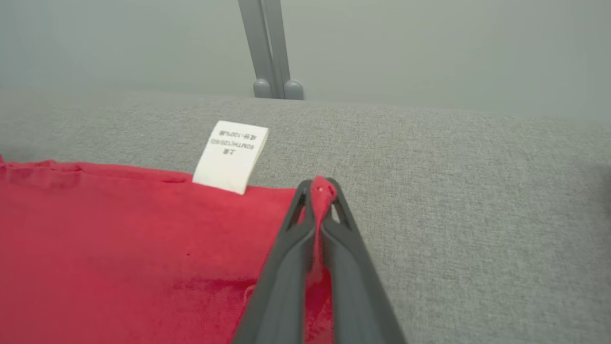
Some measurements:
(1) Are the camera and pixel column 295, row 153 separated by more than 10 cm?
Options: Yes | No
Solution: Yes
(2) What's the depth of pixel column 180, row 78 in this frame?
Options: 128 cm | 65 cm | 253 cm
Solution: 65 cm
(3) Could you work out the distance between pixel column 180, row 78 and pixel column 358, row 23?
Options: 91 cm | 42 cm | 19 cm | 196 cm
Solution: 42 cm
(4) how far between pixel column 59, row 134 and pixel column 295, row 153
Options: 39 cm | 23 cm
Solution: 23 cm
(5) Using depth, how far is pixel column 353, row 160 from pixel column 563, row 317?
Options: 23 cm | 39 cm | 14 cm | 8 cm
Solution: 14 cm
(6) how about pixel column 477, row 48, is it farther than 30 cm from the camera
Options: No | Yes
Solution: Yes
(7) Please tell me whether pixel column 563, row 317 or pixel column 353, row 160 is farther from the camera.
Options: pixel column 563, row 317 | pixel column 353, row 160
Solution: pixel column 353, row 160
